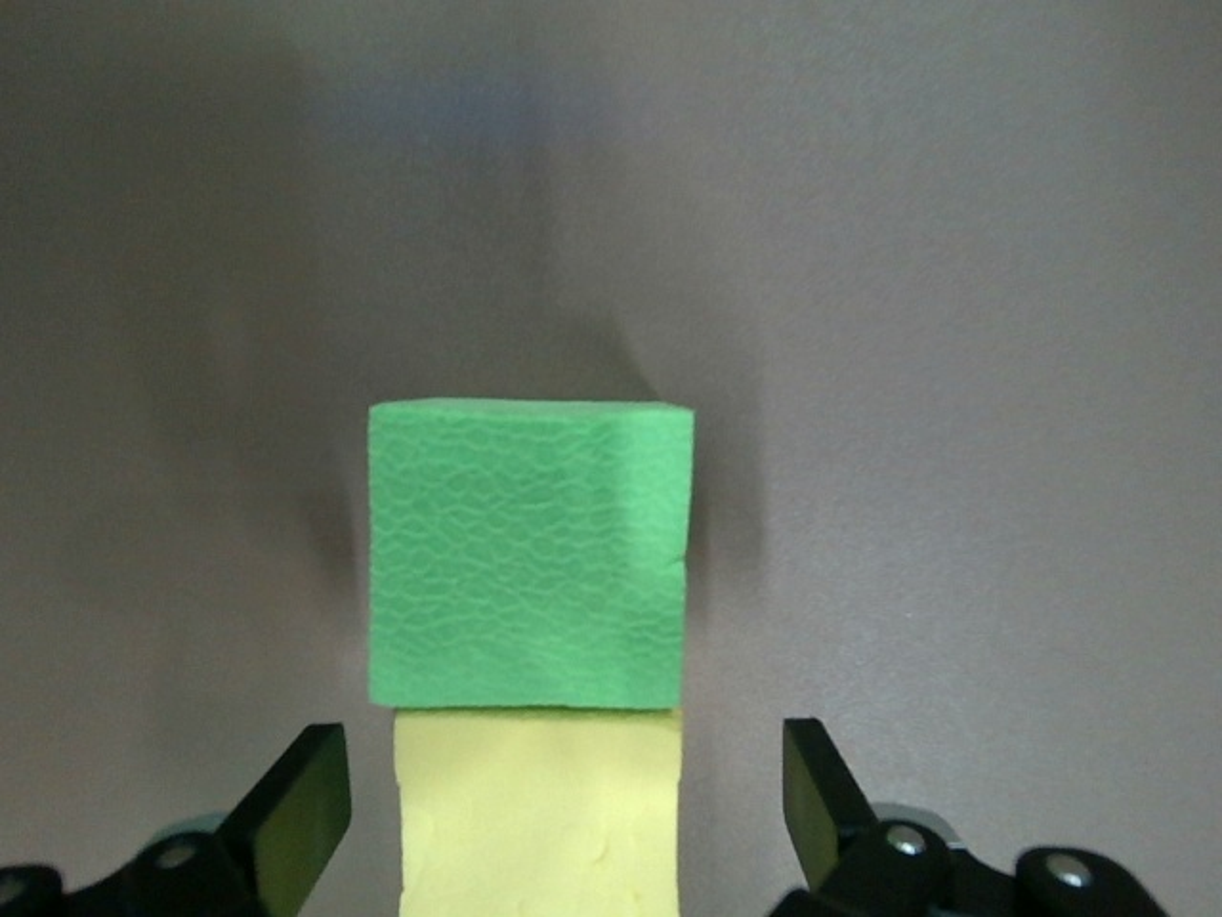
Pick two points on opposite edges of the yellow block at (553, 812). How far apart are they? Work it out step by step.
Physical size ~ 5.4 cm
Endpoints: (403, 812), (676, 812)
Size in the image = 676 - 403 = 273 px
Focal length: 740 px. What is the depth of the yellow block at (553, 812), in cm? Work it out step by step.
Distance = focal length * physical size / size in the image = 740 * 5.4 / 273 = 14.6 cm
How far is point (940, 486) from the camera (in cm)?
19.5
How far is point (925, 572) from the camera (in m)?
0.198
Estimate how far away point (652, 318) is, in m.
0.194
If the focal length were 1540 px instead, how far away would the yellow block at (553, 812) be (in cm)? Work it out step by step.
Distance = focal length * physical size / size in the image = 1540 * 5.4 / 273 = 30.5 cm
